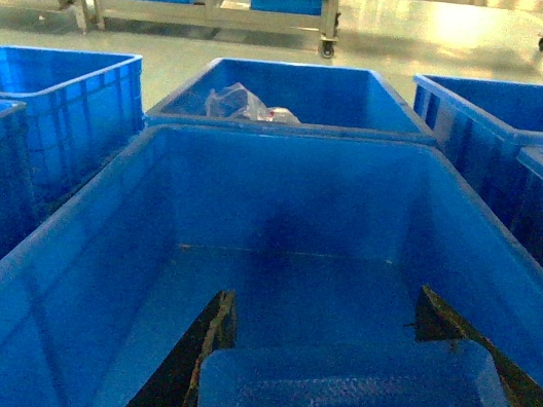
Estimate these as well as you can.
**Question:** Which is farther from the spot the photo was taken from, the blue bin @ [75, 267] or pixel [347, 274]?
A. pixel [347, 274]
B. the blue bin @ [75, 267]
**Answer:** A. pixel [347, 274]

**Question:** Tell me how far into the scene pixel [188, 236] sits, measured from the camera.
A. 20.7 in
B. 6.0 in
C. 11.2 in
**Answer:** A. 20.7 in

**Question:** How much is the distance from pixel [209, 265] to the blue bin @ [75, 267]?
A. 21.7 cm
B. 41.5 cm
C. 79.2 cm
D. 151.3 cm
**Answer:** A. 21.7 cm

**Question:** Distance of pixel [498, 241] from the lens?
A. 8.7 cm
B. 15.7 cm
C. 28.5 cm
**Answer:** C. 28.5 cm

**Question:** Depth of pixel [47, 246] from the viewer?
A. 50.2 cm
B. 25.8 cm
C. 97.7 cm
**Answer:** B. 25.8 cm

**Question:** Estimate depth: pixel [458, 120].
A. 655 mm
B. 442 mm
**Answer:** A. 655 mm

